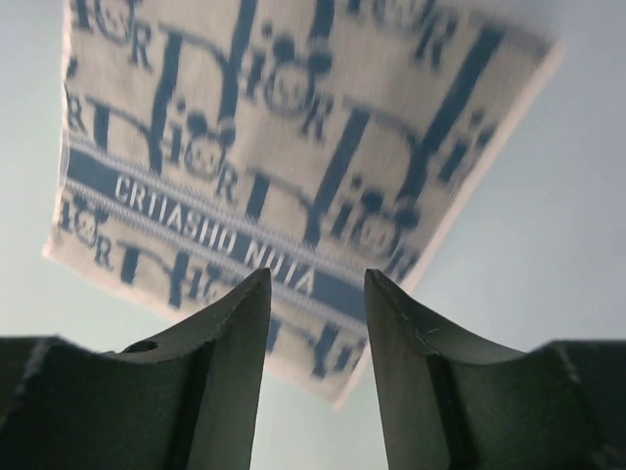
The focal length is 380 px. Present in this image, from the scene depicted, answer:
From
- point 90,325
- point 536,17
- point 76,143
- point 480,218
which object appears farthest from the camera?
point 90,325

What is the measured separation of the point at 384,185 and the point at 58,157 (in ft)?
0.78

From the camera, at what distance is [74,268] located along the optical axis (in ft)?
1.00

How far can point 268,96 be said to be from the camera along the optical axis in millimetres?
209

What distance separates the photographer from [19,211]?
12.14 inches

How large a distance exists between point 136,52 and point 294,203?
0.13 metres

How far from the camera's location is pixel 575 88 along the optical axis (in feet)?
0.59

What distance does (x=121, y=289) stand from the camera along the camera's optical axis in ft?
0.95

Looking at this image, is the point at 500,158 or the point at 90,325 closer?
the point at 500,158

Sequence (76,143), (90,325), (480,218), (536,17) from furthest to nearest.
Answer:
(90,325)
(76,143)
(480,218)
(536,17)

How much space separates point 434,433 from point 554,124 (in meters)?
0.18

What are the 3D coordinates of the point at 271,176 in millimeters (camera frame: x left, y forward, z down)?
(25, 222, -33)

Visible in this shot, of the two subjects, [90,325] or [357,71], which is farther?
[90,325]

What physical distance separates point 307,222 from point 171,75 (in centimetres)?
11.3

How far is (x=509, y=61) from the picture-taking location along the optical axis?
0.18m

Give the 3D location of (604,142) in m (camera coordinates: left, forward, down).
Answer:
(-0.139, 0.185, -0.043)

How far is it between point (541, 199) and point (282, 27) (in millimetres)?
158

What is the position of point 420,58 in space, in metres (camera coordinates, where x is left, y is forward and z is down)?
(-0.050, 0.184, -0.083)

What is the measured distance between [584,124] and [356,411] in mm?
226

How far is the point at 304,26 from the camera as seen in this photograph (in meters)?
0.19

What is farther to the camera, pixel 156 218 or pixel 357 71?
pixel 156 218

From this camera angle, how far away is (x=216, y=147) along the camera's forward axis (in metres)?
0.23

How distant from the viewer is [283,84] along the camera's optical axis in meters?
0.20
